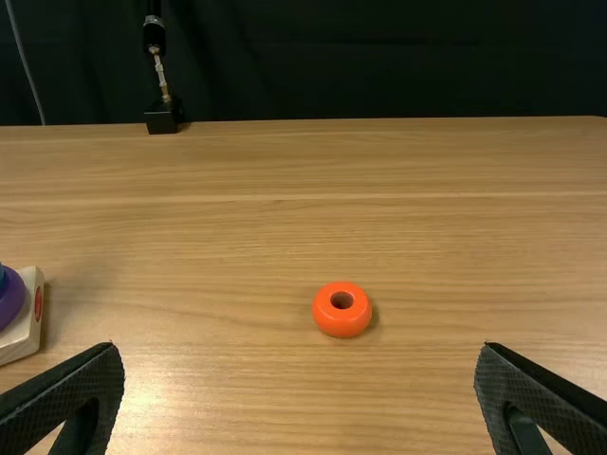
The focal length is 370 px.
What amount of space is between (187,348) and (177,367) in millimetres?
15

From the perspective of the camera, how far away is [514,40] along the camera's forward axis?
59.8 cm

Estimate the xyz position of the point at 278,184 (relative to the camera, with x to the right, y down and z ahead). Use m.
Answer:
(-0.023, -0.054, 0.442)

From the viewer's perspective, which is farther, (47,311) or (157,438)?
(47,311)

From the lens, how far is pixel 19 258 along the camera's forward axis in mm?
349

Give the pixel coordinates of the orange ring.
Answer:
(341, 309)

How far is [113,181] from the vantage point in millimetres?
459

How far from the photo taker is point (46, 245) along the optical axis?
0.363 m

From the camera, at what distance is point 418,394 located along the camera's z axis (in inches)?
9.10

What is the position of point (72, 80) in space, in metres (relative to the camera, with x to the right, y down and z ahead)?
(-0.436, -0.289, 0.705)

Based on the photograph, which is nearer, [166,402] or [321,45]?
[166,402]

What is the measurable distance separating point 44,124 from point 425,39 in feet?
2.217

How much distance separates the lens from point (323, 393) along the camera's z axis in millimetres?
234

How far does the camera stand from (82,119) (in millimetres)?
750

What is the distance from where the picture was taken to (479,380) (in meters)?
0.093

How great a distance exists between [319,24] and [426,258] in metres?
0.478

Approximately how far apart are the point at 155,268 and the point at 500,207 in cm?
35.4

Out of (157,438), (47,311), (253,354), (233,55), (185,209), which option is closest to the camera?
(157,438)
